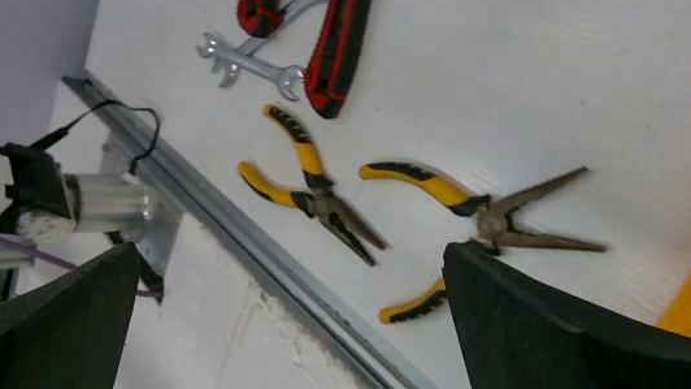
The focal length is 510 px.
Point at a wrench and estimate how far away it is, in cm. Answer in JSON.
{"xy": [216, 47], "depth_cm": 50.4}
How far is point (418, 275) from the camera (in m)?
0.34
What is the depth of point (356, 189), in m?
0.38
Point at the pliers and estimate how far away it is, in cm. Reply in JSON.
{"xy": [320, 203], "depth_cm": 39.5}
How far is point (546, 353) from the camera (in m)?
0.09
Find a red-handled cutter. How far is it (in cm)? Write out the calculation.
Location: (331, 69)
Edge pixels: (330, 2), (368, 13)
Span in pixels = √((368 - 330)² + (13 - 2)²) = 40 px
True span ≈ 3.0 cm
Distance from the camera = focal length · true span / span in pixels = 510 · 3.0 / 40 = 38.2 cm
